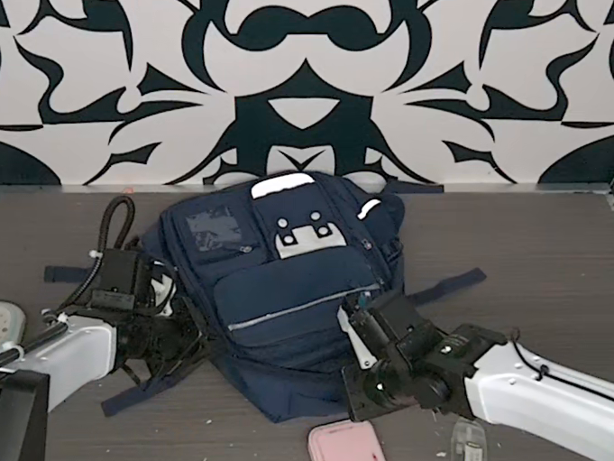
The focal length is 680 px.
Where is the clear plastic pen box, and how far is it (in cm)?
(467, 439), 92.8 cm
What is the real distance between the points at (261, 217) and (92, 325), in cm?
50.5
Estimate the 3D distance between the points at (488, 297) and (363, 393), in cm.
42.8
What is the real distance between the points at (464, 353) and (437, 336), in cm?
6.8
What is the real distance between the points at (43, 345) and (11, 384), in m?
0.096
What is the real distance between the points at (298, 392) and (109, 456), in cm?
27.1
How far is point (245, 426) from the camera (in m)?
0.945
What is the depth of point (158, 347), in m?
0.835
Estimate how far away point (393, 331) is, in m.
0.692
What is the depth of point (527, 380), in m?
0.579
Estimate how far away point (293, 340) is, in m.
0.945
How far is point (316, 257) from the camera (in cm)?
106.7
